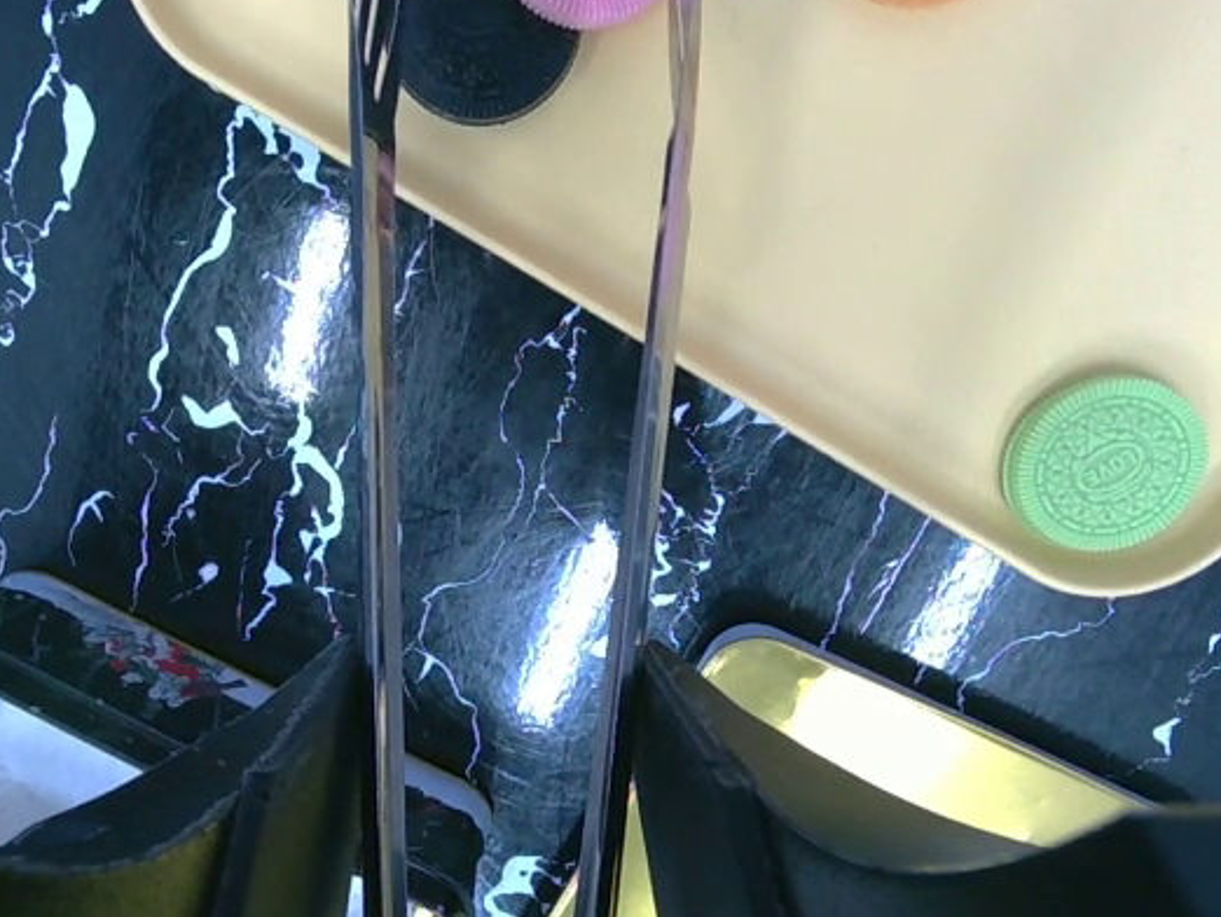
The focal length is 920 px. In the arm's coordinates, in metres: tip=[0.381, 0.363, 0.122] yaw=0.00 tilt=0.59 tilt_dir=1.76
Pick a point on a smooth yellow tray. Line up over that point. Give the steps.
Smooth yellow tray: pixel (873, 249)
Spot straight below the gripper: (548, 496)
Error right in the image ≈ 0.079 m
Error up in the image ≈ 0.064 m
Image right, in the arm's axes = (cos(yaw), sin(yaw)) = (cos(0.00), sin(0.00)) = (1.000, 0.000)
Image up, in the arm's axes = (-sin(yaw), cos(yaw)) = (0.000, 1.000)
Move = error right × image right + error up × image up = 0.079 × (1.000, 0.000) + 0.064 × (0.000, 1.000) = (0.079, 0.064) m
Goal = tip + move = (0.381, 0.363) + (0.079, 0.064) = (0.460, 0.427) m
Length of the move = √(0.079² + 0.064²) = 0.102 m
Lined up before the move (within 0.02 m)? 0.102 ≥ 0.02, so no
